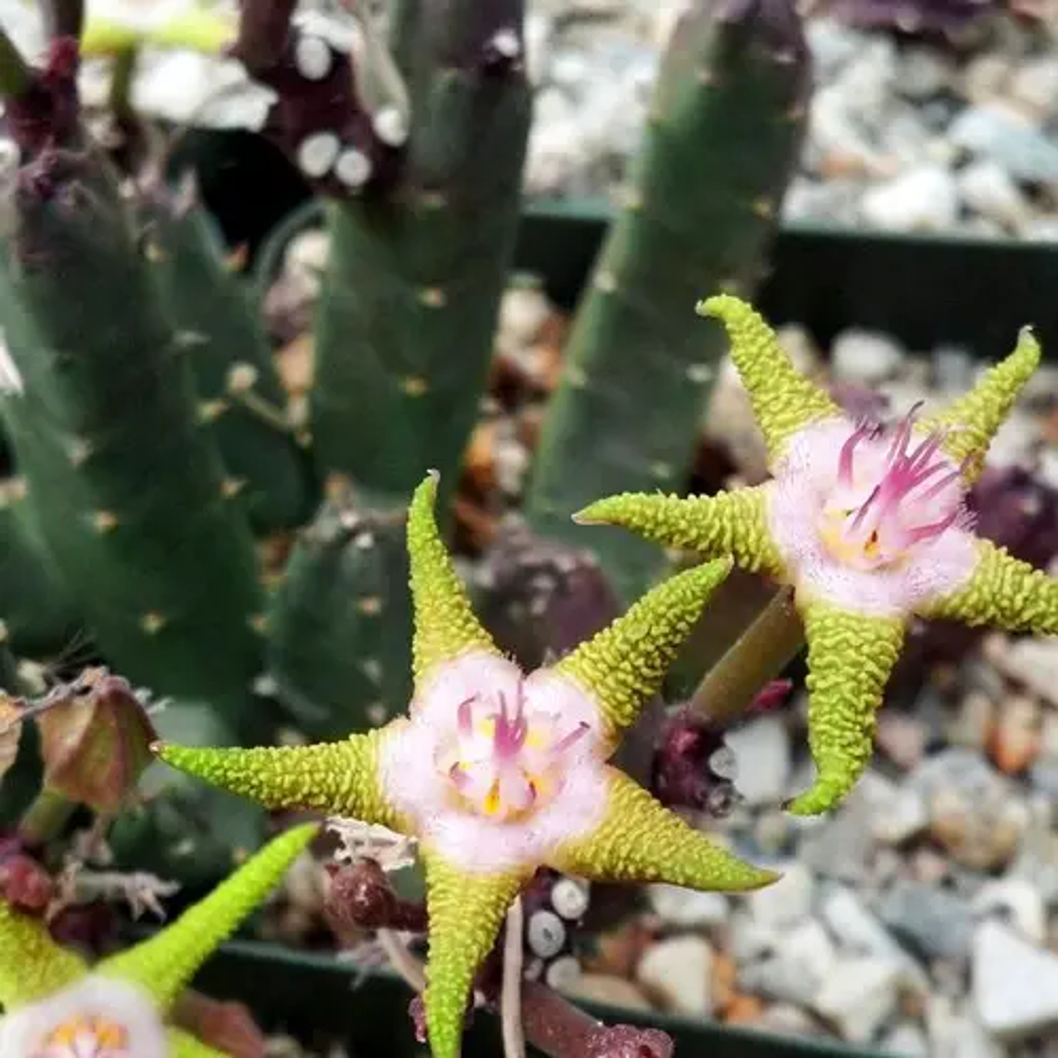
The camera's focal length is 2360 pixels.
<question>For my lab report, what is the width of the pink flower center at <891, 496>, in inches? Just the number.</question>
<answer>0.4</answer>
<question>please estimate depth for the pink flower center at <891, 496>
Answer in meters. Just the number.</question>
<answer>0.143</answer>
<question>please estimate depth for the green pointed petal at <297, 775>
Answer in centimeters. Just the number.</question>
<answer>13.8</answer>
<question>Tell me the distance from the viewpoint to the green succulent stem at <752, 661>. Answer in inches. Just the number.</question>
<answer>6.0</answer>
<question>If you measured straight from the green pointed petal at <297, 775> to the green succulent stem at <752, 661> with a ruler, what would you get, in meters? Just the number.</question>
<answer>0.033</answer>
